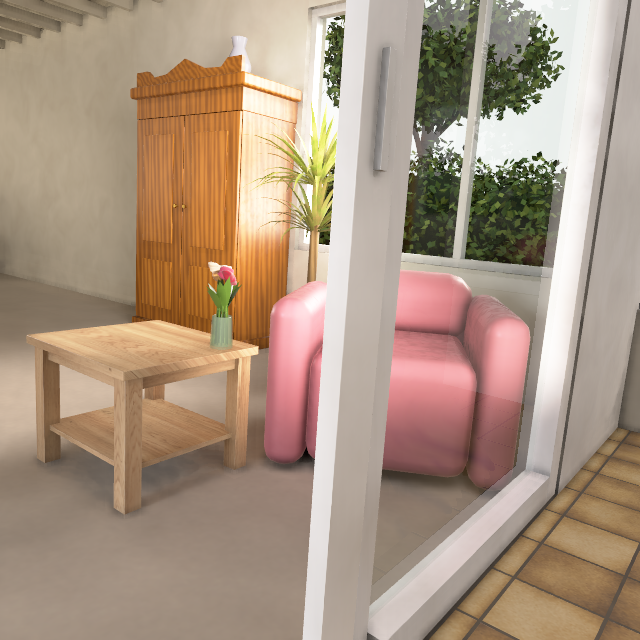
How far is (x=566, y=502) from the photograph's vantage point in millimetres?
1995

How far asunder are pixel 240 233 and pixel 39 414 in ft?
6.401

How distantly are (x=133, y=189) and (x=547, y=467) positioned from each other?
4412mm

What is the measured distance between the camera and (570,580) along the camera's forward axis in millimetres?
1544

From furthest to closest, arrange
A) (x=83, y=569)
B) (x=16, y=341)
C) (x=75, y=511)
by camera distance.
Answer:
(x=16, y=341) → (x=75, y=511) → (x=83, y=569)

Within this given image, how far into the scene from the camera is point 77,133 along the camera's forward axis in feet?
18.630

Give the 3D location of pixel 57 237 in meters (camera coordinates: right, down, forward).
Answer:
(-2.842, -0.893, 6.128)

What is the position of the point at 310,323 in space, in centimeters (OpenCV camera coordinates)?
(-3.4, 1.3, 203.8)

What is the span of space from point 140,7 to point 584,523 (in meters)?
5.105

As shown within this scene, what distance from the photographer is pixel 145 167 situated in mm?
4149

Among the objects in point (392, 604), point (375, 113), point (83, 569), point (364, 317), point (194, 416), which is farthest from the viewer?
point (194, 416)

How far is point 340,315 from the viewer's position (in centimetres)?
84.8

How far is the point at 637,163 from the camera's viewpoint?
2208 mm

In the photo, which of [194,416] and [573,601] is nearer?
[573,601]

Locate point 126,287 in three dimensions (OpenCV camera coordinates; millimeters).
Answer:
(-1846, -310, 5399)

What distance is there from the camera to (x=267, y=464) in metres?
2.136

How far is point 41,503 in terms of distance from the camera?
1.754 meters

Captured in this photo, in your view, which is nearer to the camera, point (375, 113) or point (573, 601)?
point (375, 113)

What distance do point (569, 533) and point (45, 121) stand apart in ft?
20.709

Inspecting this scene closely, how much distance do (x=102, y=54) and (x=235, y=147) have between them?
2.662 meters

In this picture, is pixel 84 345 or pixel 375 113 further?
pixel 84 345

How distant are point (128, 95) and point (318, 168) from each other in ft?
9.816

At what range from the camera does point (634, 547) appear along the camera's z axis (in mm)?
1732
